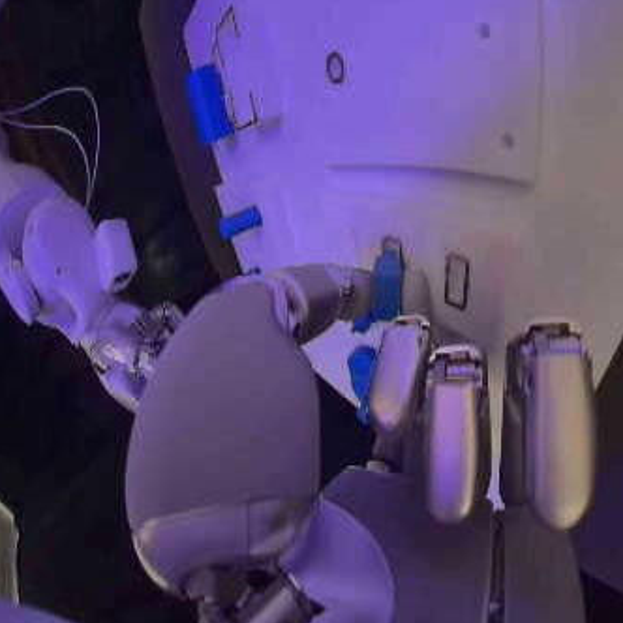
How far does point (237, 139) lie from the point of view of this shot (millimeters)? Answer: I'd say 227 millimeters.
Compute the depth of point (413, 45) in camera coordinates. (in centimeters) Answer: 7.2 centimeters from the camera.
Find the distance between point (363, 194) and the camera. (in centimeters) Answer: It's roughly 13.3 centimeters from the lens.
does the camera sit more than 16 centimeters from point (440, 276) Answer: no
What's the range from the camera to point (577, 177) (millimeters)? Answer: Roughly 48 millimeters.
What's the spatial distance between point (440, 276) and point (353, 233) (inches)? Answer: ~2.4 inches
